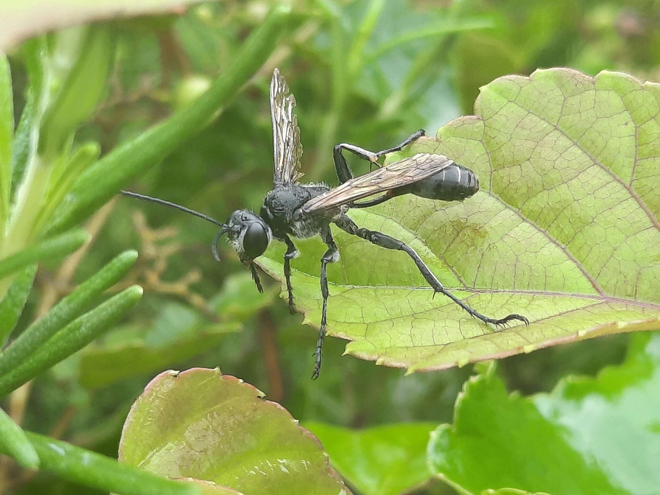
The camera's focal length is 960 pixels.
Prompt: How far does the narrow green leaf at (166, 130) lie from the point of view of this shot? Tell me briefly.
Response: 6 cm.

